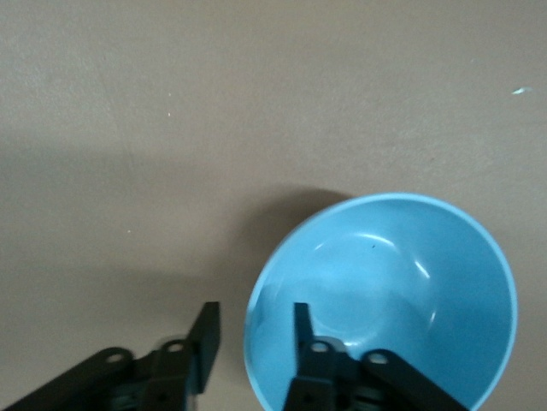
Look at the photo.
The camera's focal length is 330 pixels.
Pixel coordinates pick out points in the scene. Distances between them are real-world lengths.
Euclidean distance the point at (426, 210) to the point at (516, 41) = 4.7 inches
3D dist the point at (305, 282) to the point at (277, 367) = 1.8 inches
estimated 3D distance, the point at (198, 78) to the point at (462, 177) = 6.4 inches
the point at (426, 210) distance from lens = 6.4 inches
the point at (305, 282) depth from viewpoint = 7.4 inches
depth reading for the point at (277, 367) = 6.5 inches
